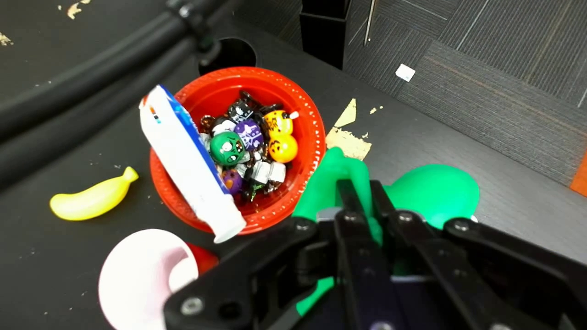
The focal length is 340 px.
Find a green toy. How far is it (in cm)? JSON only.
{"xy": [227, 147], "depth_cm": 31.7}
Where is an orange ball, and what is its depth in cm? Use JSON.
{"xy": [282, 143], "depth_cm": 33.9}
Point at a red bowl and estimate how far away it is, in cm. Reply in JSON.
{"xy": [207, 97], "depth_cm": 36.2}
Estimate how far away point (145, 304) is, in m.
0.284
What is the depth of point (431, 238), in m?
0.108
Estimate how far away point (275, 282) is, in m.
0.109
